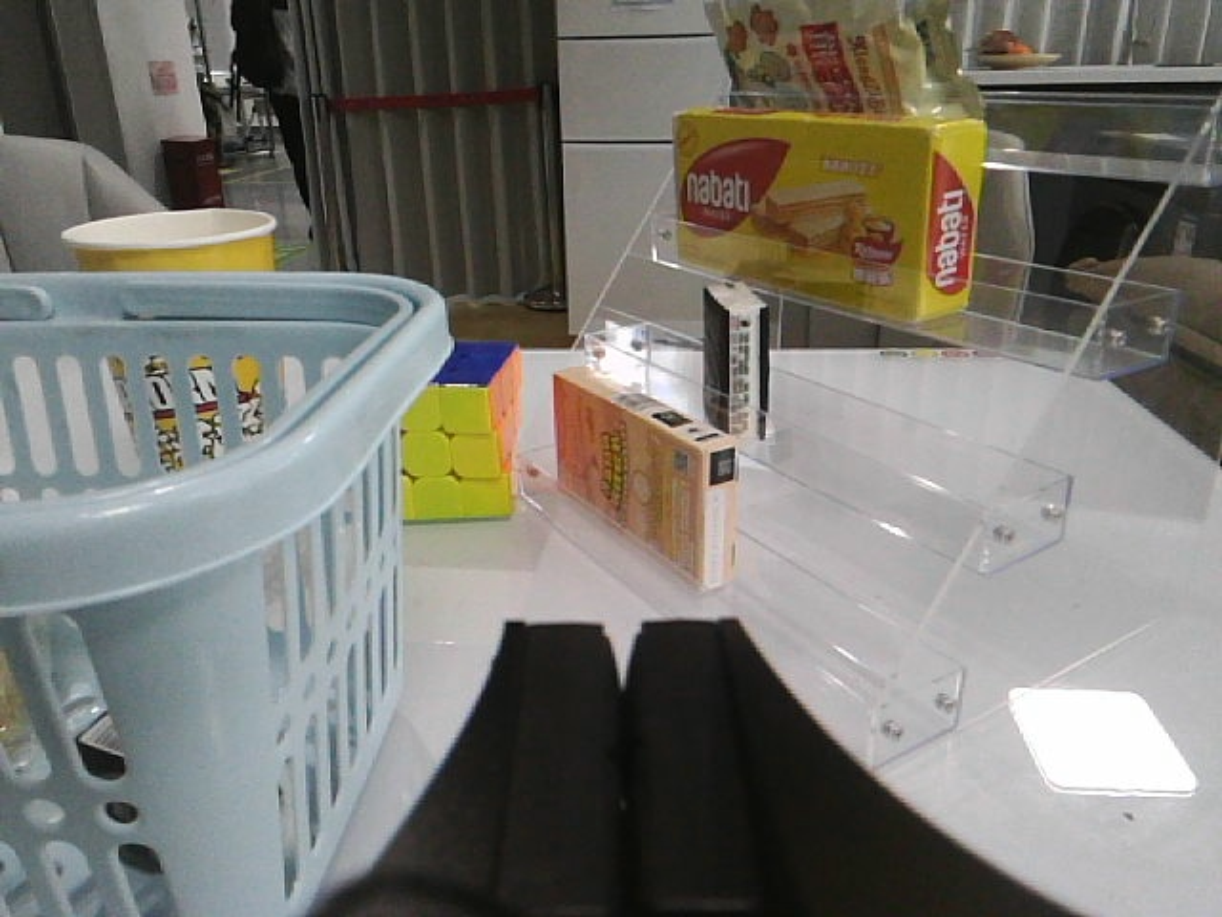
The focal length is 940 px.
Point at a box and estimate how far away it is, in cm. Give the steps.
Position in the image: (842, 209)
Edges: (823, 297), (831, 116)
Apparent size = √((831 − 823)² + (297 − 116)²) = 181 px
Physical size ≈ 8.9 cm
Depth = focal length × physical size ÷ apparent size = 940 × 8.9 ÷ 181 = 46.2 cm
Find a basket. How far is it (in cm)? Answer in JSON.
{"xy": [201, 616], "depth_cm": 21.8}
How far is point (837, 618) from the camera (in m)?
0.478
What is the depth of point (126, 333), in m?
0.393
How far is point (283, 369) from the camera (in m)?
0.393
